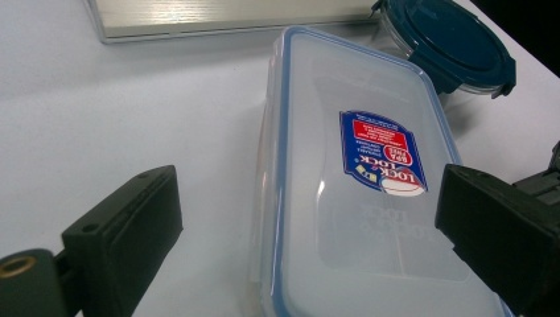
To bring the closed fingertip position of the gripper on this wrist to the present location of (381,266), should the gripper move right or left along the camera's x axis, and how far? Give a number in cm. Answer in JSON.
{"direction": "right", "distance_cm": 3.5}

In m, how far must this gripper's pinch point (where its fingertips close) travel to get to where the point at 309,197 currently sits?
0.020

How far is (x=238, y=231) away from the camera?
7.20 inches

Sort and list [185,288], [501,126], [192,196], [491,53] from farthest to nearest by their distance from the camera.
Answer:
1. [501,126]
2. [491,53]
3. [192,196]
4. [185,288]

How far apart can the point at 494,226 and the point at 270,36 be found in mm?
271

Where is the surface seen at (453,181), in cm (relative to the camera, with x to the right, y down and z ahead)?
(5.3, 0.7, 8.6)

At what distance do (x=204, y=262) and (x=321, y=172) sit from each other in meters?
0.089

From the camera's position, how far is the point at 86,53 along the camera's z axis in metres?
0.213

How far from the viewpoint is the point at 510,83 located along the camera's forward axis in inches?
10.36

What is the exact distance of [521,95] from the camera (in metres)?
0.396

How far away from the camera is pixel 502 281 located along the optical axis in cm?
7.1

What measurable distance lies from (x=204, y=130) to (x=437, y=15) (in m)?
0.257

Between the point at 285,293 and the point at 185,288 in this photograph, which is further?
the point at 185,288

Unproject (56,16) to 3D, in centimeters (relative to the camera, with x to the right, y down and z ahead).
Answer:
(-17.3, -11.0, 22.0)

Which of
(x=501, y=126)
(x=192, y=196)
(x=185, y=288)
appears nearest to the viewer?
(x=185, y=288)

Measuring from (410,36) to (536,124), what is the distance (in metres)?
0.259

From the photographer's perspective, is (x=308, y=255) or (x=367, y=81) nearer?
(x=308, y=255)

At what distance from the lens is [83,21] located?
0.742 ft

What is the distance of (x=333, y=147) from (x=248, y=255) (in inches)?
3.36

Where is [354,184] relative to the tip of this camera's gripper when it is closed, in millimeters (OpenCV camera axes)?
(27, 5, 29)

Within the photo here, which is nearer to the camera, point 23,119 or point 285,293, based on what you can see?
point 285,293

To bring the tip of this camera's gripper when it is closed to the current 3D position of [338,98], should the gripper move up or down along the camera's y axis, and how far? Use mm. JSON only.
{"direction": "up", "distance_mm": 44}

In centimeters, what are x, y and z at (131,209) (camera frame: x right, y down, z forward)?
(-3.5, 1.2, 6.8)

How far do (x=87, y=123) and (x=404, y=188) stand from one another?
0.199 meters

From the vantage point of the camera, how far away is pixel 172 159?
0.633 feet

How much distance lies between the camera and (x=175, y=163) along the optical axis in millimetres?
192

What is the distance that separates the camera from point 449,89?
24.7 centimetres
